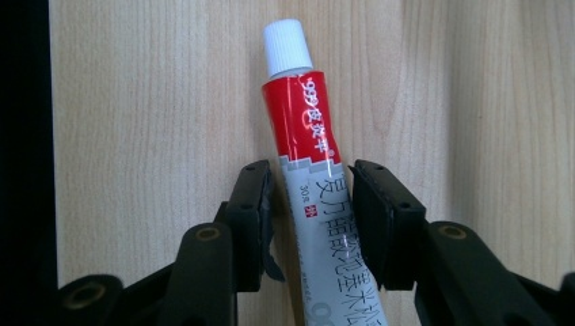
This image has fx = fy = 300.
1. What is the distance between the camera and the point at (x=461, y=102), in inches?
4.4 in
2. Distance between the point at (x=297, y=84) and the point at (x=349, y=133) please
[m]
0.032 m
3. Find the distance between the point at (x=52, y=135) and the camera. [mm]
111 mm
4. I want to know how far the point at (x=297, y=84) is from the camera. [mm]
88 mm
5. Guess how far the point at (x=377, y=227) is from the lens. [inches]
2.9 in
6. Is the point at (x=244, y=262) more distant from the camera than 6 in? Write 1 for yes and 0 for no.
0
